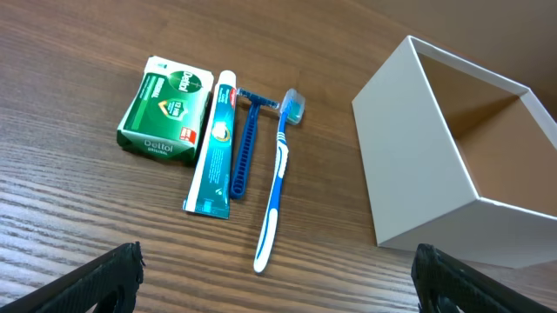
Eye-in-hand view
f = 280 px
(1) Tool tip moves 60 mm along its heading. Still short of the Dettol soap box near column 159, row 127 afterwards?
Solution: Yes
(2) is the gripper right of the Dettol soap box
Solution: Yes
